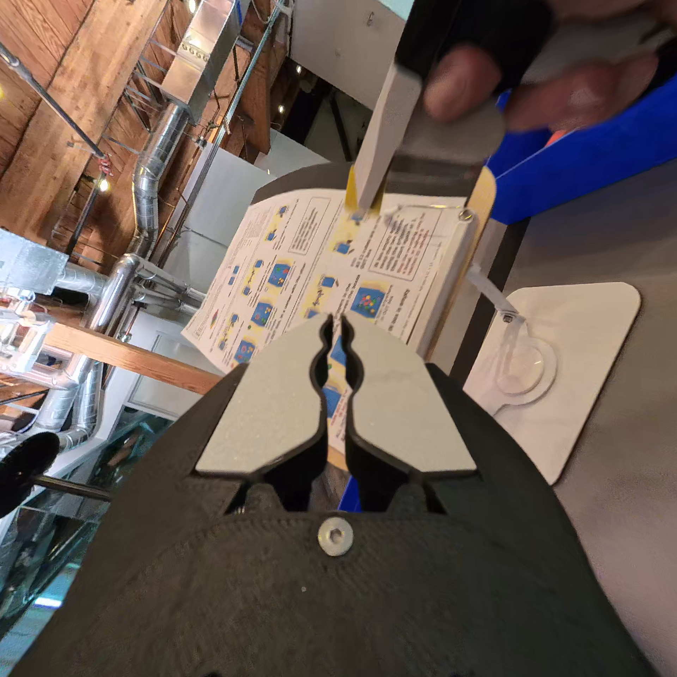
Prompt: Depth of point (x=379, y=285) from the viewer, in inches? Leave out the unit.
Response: 12.0

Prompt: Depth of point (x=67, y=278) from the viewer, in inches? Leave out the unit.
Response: 85.7

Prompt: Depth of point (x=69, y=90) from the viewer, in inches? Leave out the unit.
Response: 90.2

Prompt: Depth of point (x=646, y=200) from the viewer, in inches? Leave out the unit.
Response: 11.4

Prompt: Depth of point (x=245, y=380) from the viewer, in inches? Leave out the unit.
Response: 3.4

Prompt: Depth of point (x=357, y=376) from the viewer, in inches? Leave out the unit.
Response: 3.8

